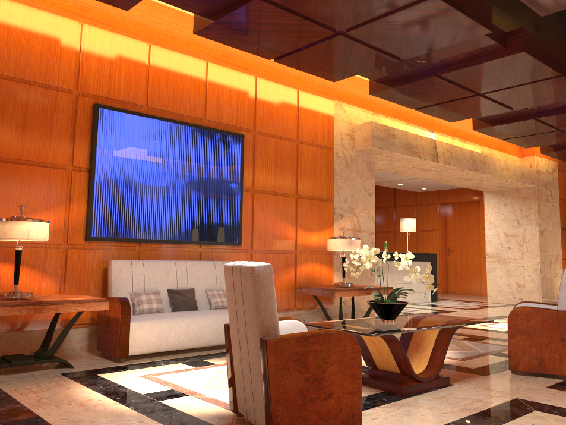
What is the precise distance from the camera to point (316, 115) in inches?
311

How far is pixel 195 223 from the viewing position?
248 inches

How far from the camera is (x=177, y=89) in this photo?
6.30 metres

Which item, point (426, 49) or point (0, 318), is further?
point (426, 49)

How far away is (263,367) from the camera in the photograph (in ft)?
9.07

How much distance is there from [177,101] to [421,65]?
3037 millimetres

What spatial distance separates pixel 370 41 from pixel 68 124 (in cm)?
328

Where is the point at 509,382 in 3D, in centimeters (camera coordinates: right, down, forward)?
(187, 140, 440)

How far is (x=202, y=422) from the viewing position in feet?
10.5

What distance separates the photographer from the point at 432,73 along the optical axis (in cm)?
657

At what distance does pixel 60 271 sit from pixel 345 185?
178 inches

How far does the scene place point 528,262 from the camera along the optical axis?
40.7ft

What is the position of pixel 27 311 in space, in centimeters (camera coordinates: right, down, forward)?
(-205, 79, 425)

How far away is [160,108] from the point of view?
6.13 m

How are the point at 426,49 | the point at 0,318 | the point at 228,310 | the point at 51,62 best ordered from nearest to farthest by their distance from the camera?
the point at 228,310
the point at 0,318
the point at 51,62
the point at 426,49

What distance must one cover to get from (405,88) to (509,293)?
7.71 m

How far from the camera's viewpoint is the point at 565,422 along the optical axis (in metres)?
3.34

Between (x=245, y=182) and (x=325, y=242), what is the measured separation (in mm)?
1697

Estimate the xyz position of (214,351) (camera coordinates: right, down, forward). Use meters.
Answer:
(-0.72, 1.46, 5.59)

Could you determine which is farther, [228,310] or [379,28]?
[379,28]

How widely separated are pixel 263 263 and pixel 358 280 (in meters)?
5.75

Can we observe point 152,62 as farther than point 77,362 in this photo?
Yes

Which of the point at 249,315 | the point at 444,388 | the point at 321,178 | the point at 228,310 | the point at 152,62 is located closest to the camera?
the point at 249,315
